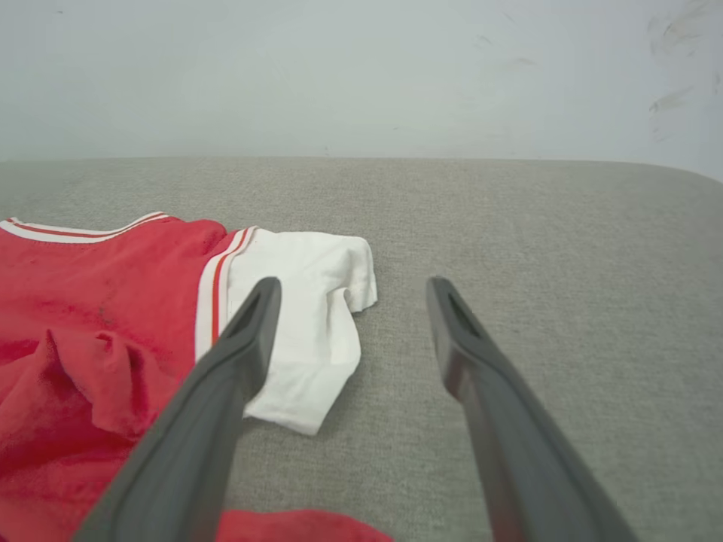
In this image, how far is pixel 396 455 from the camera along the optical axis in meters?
0.161

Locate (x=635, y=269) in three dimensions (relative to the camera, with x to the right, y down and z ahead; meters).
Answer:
(0.186, -0.001, 0.250)

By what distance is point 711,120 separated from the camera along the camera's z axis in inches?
19.41

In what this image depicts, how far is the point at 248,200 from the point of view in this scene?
323mm

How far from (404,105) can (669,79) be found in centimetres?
34.7

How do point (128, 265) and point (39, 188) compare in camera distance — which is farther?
point (39, 188)

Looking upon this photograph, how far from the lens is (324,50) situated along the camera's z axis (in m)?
0.495

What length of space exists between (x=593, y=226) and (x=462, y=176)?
0.126 meters

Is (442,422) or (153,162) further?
(153,162)

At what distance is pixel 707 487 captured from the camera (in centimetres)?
14.8

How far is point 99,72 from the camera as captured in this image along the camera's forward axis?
0.542m

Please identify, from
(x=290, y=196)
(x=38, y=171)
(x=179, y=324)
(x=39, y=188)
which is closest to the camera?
(x=179, y=324)

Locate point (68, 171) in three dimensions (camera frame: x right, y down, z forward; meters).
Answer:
(-0.345, -0.118, 0.412)

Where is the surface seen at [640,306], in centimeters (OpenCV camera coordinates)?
(17.0, 2.1, 22.4)

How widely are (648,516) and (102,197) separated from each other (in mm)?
449

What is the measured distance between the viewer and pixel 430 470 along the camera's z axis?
0.157 meters

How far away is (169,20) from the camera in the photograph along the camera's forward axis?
0.488 m

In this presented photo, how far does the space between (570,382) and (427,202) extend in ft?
0.589

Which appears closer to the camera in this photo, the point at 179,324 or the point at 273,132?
the point at 179,324

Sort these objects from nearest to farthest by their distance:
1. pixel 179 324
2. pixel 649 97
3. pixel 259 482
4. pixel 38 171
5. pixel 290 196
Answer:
1. pixel 259 482
2. pixel 179 324
3. pixel 290 196
4. pixel 38 171
5. pixel 649 97

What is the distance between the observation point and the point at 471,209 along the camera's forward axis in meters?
0.304

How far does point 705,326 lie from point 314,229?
25.6cm

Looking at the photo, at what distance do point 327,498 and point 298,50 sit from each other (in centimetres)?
53.5
